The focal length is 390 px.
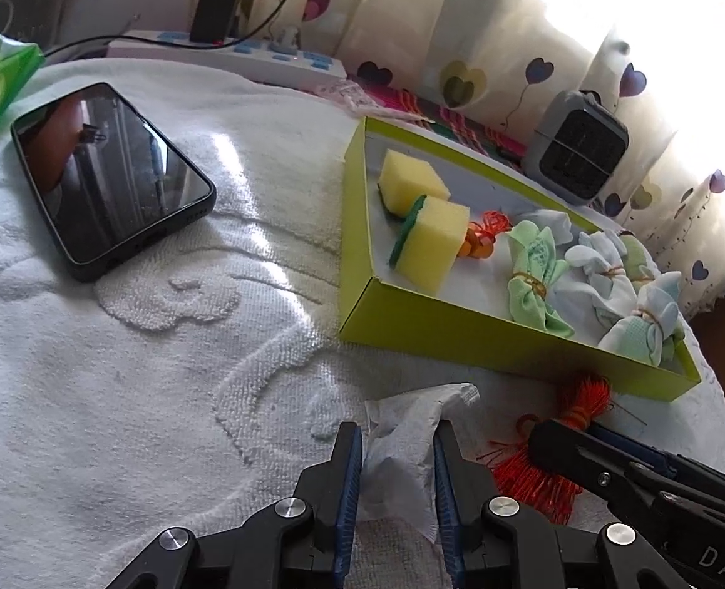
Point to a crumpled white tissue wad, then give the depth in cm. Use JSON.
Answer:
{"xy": [404, 445], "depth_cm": 10.0}

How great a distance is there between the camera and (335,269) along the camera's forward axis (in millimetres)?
181

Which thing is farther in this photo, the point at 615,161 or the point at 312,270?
the point at 615,161

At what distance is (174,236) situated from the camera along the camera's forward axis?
15.4 centimetres

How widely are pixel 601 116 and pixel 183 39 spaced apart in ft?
1.51

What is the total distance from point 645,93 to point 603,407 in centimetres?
58.5

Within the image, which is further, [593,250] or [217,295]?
[593,250]

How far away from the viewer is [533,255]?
209mm

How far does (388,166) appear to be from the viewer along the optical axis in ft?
0.67

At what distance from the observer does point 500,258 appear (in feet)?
0.76

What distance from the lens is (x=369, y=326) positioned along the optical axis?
141 mm

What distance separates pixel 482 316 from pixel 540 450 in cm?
5.9

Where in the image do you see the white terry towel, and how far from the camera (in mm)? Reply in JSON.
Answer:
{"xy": [80, 378], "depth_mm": 103}

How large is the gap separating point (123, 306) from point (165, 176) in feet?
0.22

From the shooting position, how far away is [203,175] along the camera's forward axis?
0.17 metres

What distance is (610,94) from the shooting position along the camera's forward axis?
45.6 centimetres

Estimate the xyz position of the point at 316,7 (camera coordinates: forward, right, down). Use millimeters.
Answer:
(371, -62, -348)

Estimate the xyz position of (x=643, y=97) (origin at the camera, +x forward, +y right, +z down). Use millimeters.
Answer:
(441, 440, -336)

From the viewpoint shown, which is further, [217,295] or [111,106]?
[111,106]
